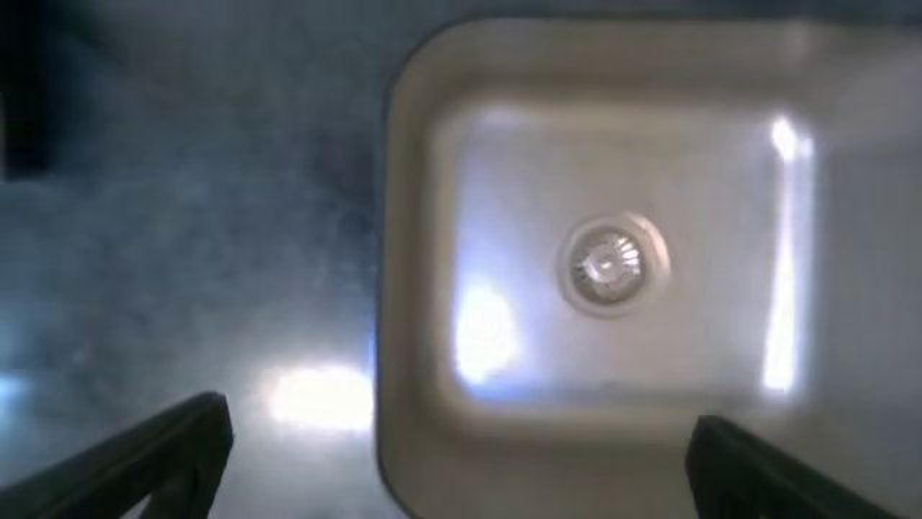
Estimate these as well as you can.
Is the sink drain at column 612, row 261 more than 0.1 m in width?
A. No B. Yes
A
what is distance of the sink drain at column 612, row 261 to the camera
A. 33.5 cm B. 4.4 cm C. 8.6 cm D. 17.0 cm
A
